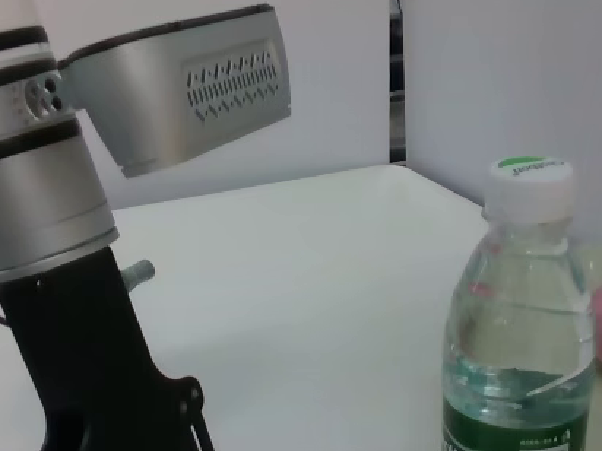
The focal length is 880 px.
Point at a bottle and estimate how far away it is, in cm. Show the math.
Position in the image: (517, 369)
Edges: (443, 368), (593, 370)
Span in the image = sqrt((593 - 443)^2 + (370 - 368)^2) = 150 px
Physical span: about 5.8 cm
Depth = focal length * physical span / span in the image = 880 * 5.8 / 150 = 34.0 cm
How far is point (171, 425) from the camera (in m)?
0.364
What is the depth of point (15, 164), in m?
0.310
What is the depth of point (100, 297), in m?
0.333
